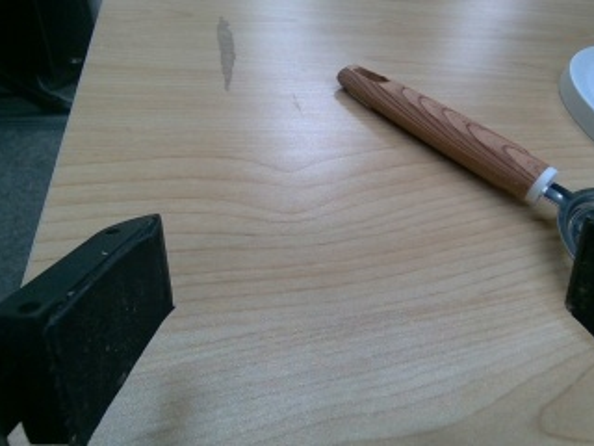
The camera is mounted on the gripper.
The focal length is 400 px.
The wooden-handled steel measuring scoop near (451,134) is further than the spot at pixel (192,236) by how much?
3.4cm

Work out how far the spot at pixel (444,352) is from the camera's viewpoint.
12.6cm

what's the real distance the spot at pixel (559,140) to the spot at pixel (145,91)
22.5cm

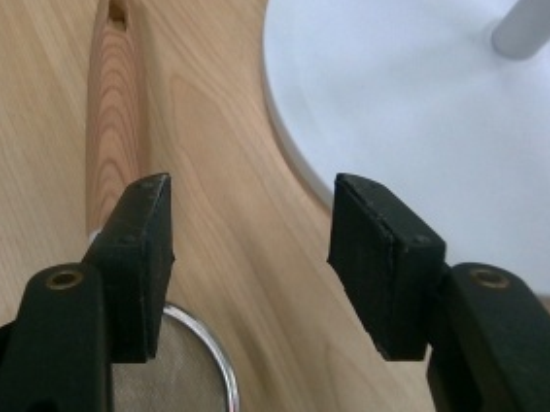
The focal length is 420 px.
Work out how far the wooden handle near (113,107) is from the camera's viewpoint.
15.0cm

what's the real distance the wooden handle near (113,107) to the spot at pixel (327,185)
8.4cm

